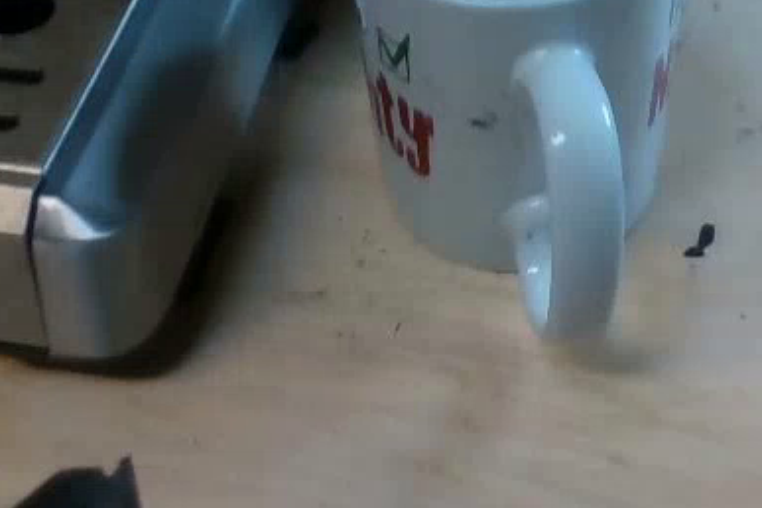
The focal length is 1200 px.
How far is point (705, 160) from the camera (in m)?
0.354
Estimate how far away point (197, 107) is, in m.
0.310
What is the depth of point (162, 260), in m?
0.299
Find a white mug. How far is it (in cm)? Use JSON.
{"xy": [507, 48], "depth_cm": 26.5}
